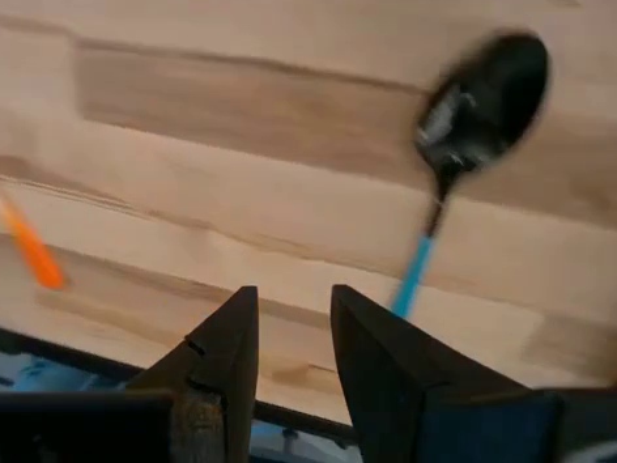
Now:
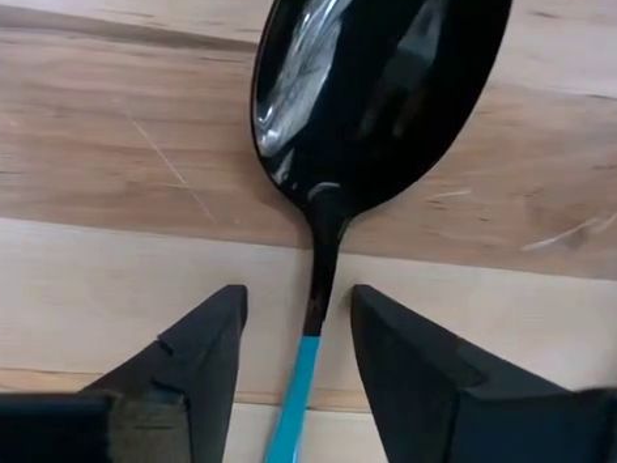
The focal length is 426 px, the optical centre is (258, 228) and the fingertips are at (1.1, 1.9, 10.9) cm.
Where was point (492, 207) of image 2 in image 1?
[548, 179]
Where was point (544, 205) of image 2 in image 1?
[581, 183]
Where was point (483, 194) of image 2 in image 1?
[543, 172]
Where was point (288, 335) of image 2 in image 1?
[415, 236]
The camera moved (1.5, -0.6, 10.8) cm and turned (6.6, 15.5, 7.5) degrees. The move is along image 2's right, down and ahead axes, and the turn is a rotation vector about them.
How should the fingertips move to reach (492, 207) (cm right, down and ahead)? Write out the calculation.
In image 1: (548, 179)
Lens distortion: small
Without the rotation = (548, 179) rotated by (-6.6, -15.5, -7.5) degrees = (397, 206)
Parallax in x = 397 - 492 = -95 px
Pixels from centre = 397 - 258 = 139 px
Depth = (focal length × move right - pixels from centre × move ahead) / parallax = (426 × 1.5 - 139 × 10.8) / (-95) = (639 - 1501.2) / (-95) = -862.2 / (-95) = 9.1 cm
Right of the camera = (x - centre x) × depth / focal length = (492 - 258) × 9.1 / 426 = 5.0 cm
Down from the camera = (y - centre y) × depth / focal length = (207 - 228) × 9.1 / 426 = -0.4 cm
From the fingertips = (right, down, depth) - fingertips = (5.0, -0.4, 9.1) - (1.1, 1.9, 10.9) = (3.9, -2.3, -1.8) cm
Between the fingers? no
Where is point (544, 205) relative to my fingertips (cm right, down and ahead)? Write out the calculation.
In image 1: (581, 183)
Lens distortion: small
Without the rotation = (581, 183) rotated by (-6.6, -15.5, -7.5) degrees = (421, 207)
Parallax in x = 421 - 544 = -123 px
Pixels from centre = 421 - 258 = 163 px
Depth = (focal length × move right - pixels from centre × move ahead) / parallax = (426 × 1.5 - 163 × 10.8) / (-123) = (639 - 1760.4) / (-123) = -1121.4 / (-123) = 9.1 cm
Right of the camera = (x - centre x) × depth / focal length = (544 - 258) × 9.1 / 426 = 6.1 cm
Down from the camera = (y - centre y) × depth / focal length = (205 - 228) × 9.1 / 426 = -0.5 cm
From the fingertips = (right, down, depth) - fingertips = (6.1, -0.5, 9.1) - (1.1, 1.9, 10.9) = (5.0, -2.4, -1.8) cm
Between the fingers? no
